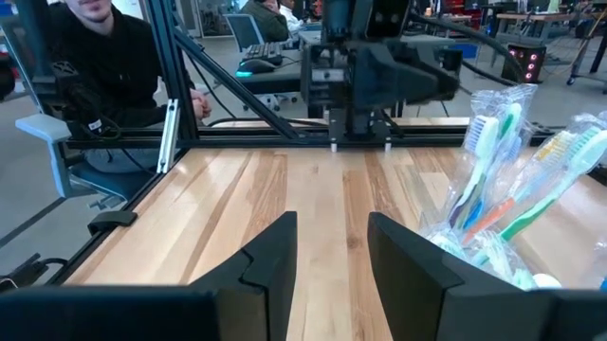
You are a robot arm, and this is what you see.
closer to camera: the brushes at (482,139) or point (316,84)?
Answer: The brushes at (482,139)
Point (473,317) is less than 3 in from camera, true?
Answer: Yes
Length of the straight line joining point (35,87) and the brushes at (482,139)?
Answer: 30.7 in
In this picture, how far from the camera is point (38,168)?
Answer: 97.2 in
